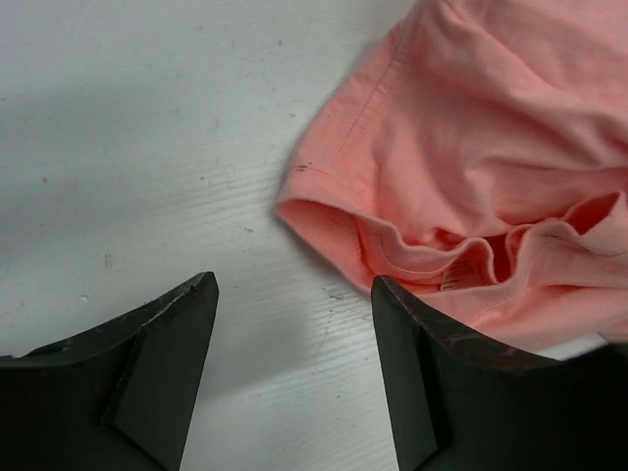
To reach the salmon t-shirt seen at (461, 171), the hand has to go right.
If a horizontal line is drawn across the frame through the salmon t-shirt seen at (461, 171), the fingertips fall below it.
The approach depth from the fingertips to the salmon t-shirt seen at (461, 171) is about 62 mm.
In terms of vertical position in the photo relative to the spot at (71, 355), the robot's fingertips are further up.
